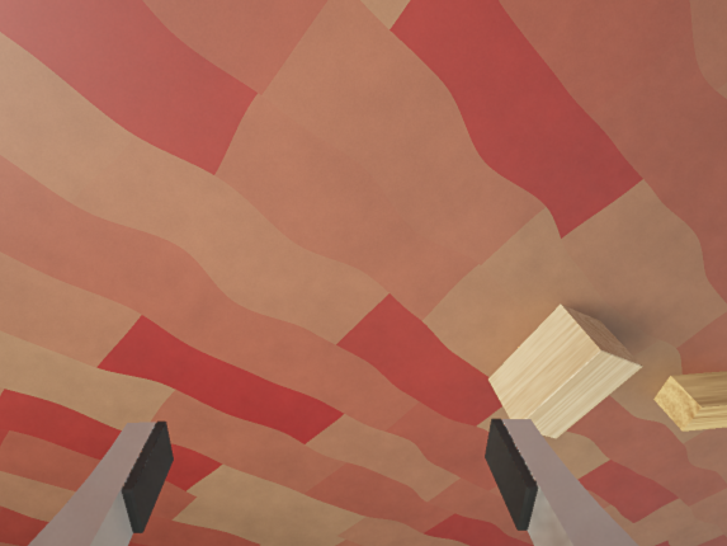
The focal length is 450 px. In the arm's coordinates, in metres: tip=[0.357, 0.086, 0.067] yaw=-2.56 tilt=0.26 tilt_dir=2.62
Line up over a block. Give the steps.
Block: pixel (562, 371)
Spot straight below the gripper: (289, 181)
Offset right in the image ≈ 0.171 m
Offset up in the image ≈ -0.126 m
Image right, in the arm's axes = (cos(yaw), sin(yaw)) = (cos(-2.56), sin(-2.56)) = (-0.836, -0.549)
Image up, in the arm's axes = (-sin(yaw), cos(yaw)) = (0.549, -0.836)
Move = offset right · image right + offset up · image up = 0.171 · (-0.836, -0.549) + (-0.126) · (0.549, -0.836) = (-0.212, 0.011) m
Goal = tip + move = (0.357, 0.086) + (-0.212, 0.011) = (0.145, 0.097) m
Length of the move = √((-0.212)² + 0.011²) = 0.212 m
Already lined up (within 0.02 m)? 0.212 ≥ 0.02, so no
